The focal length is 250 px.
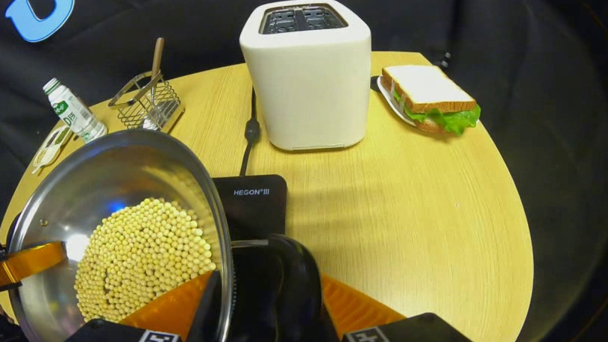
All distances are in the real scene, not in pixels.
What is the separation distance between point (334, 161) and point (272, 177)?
9.1cm

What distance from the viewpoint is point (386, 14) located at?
50.0 cm

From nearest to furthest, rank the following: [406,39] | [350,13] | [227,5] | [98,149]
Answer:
[98,149], [350,13], [227,5], [406,39]

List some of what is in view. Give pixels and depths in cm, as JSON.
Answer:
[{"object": "wooden table", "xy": [421, 210], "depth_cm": 23.6}, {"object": "sandwich", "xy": [427, 96], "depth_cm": 26.3}, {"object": "toaster", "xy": [308, 72], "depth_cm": 19.8}, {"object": "dark induction cooktop", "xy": [254, 202], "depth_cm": 21.4}]

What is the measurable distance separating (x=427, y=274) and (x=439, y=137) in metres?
0.199

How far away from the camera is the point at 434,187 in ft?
0.822

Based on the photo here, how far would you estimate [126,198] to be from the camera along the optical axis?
0.624 feet

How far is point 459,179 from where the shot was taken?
25.1 centimetres

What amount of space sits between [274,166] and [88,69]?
74.5 cm

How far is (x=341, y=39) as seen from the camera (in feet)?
0.564

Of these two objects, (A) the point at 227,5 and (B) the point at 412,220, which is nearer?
(B) the point at 412,220

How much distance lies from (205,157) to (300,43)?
0.738 feet

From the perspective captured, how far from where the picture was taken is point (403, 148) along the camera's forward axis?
0.944 ft

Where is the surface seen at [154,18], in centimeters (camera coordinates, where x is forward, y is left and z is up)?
(41.3, 35.9, 46.1)

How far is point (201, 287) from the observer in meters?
0.107

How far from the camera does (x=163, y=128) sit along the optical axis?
1.140 ft

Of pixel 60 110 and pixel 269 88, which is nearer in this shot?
pixel 269 88

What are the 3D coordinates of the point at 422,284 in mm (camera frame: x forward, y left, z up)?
(188, -121, -121)
